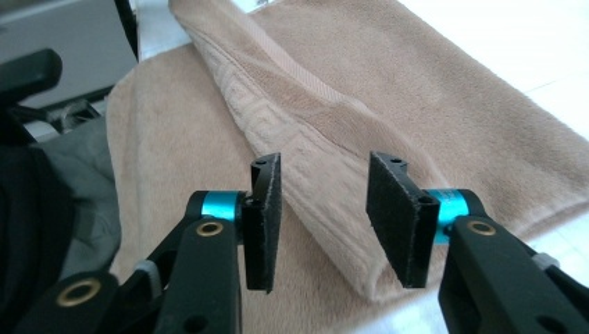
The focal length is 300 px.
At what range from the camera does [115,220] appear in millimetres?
344

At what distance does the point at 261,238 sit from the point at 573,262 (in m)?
0.190

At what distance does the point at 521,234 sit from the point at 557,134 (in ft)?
0.299

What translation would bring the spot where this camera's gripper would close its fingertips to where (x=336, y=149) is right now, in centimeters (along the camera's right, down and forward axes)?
(2.3, -1.9, 11.2)

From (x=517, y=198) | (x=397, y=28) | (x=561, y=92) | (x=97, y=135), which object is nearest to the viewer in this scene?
(x=517, y=198)

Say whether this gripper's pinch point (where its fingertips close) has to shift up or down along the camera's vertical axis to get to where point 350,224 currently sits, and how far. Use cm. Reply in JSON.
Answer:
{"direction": "down", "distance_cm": 3.0}

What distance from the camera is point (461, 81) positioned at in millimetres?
259

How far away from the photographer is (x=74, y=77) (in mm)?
1449

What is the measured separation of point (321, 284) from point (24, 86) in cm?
50.6

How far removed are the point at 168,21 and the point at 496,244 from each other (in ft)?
1.494

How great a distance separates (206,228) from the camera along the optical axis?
0.070 m

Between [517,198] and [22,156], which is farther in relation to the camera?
[22,156]

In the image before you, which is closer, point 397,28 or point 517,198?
point 517,198

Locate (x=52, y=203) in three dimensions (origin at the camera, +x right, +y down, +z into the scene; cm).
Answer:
(-26.9, 4.1, 33.3)

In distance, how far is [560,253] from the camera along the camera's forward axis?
170mm

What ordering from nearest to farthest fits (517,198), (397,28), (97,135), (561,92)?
(517,198)
(561,92)
(397,28)
(97,135)

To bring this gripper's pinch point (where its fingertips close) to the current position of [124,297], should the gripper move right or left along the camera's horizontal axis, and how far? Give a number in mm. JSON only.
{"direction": "left", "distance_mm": 40}

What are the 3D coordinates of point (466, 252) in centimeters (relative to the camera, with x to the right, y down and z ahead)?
(3.6, 1.8, 6.3)

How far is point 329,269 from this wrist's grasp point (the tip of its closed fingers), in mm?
88

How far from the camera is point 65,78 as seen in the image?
1.449m

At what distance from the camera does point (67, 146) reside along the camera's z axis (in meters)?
0.413

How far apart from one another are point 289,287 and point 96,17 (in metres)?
2.256

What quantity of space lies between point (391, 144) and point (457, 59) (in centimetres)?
12.6

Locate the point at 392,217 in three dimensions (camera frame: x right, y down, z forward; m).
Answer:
(0.029, 0.015, 0.089)

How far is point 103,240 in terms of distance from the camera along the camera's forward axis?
0.331m

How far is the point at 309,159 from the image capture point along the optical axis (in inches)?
8.74

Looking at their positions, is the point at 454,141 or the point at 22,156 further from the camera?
the point at 22,156
